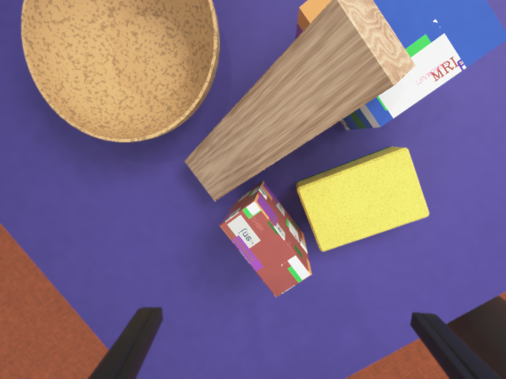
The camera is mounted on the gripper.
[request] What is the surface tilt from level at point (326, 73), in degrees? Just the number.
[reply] 41
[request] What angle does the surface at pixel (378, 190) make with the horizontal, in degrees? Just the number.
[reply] 0
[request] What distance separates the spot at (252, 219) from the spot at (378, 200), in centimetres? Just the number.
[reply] 12.4
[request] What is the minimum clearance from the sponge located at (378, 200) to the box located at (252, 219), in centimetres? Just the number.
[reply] 1.1
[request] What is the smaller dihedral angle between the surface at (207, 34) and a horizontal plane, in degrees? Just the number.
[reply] 52
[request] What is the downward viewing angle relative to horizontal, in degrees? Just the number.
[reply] 78
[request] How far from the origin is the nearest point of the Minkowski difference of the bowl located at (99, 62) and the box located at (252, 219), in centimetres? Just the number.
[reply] 8.6
